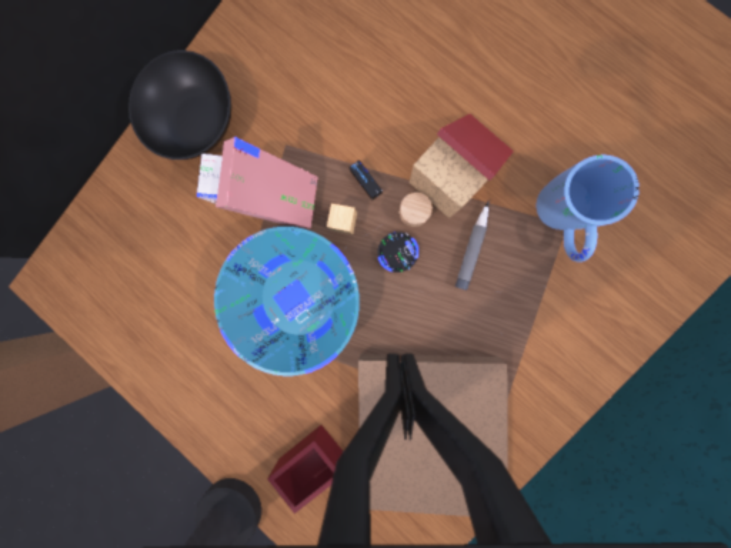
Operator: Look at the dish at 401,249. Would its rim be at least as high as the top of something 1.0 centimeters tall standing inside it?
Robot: Nope
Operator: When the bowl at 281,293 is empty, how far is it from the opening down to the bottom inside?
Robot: 4.8 centimeters
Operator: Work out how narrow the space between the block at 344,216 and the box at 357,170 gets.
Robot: 2.6 centimeters
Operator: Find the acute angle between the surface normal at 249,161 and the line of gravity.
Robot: 57°
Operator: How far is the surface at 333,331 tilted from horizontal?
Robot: 53°
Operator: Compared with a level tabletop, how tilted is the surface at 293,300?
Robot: 0°
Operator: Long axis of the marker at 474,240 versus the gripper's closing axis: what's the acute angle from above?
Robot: 74°
